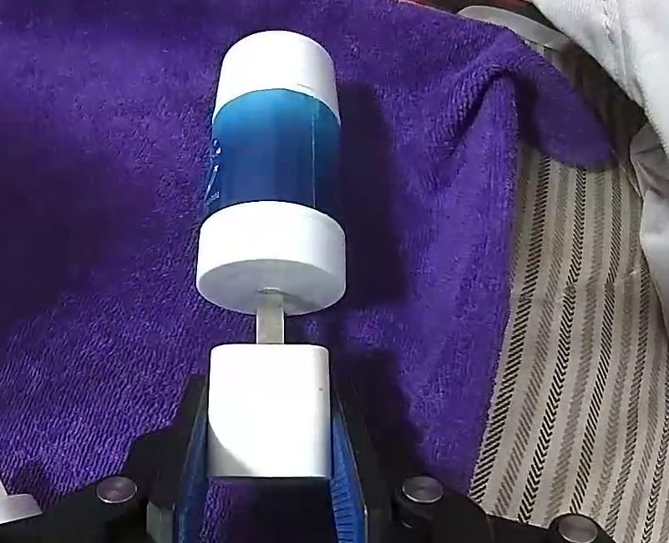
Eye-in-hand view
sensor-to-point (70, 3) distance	0.161 meters.
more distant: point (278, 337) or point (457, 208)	Point (457, 208).
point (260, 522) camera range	0.113 meters.
